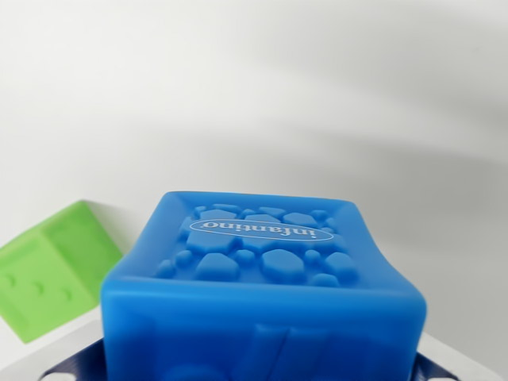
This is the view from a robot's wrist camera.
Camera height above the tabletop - 0.254 m
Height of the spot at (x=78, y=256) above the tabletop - 0.039 m
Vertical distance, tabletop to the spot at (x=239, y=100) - 0.000 m
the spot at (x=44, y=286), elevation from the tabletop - 0.051 m
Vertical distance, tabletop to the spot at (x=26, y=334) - 0.051 m
